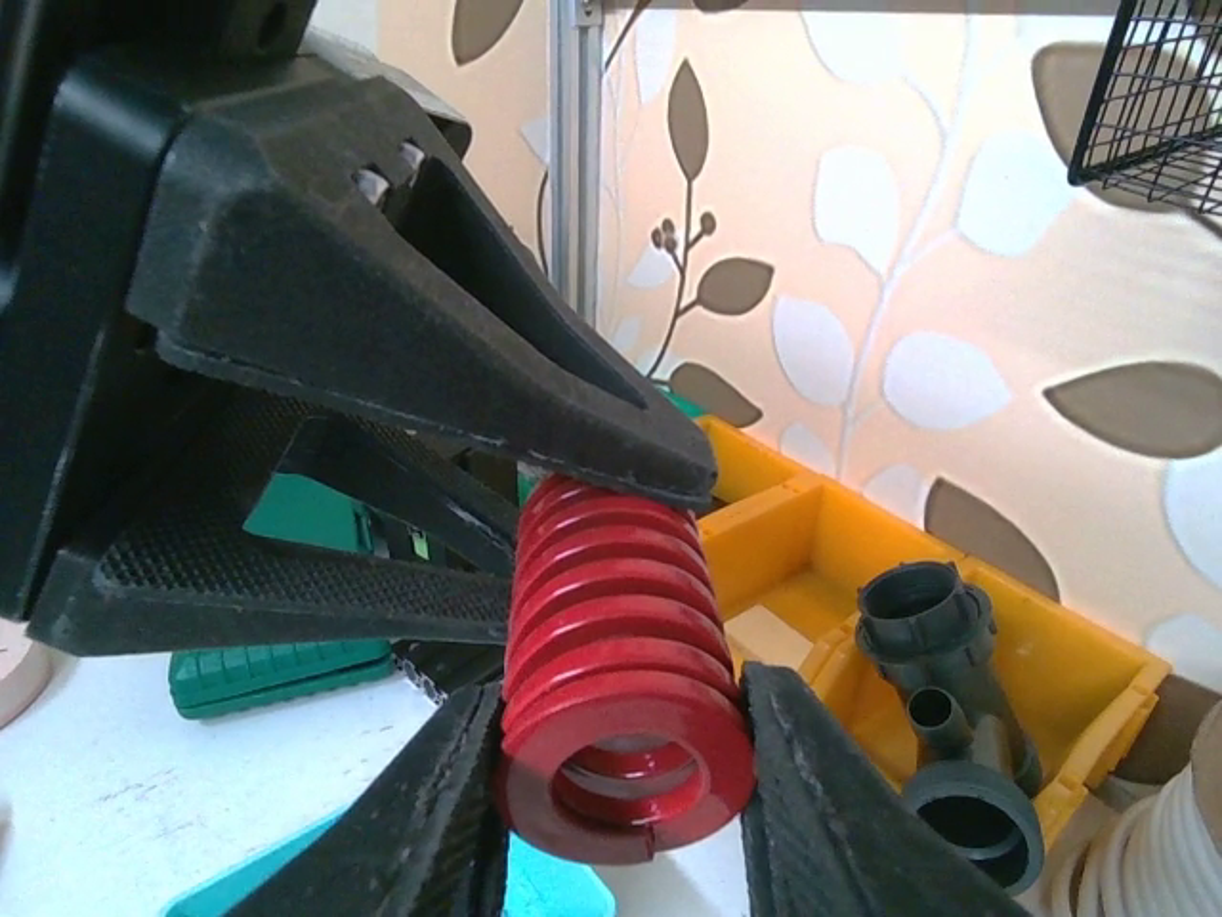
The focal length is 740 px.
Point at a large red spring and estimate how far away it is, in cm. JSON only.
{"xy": [646, 648], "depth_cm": 8.6}
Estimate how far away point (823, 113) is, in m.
0.473
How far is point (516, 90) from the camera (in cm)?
65.0
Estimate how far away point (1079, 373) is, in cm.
39.8
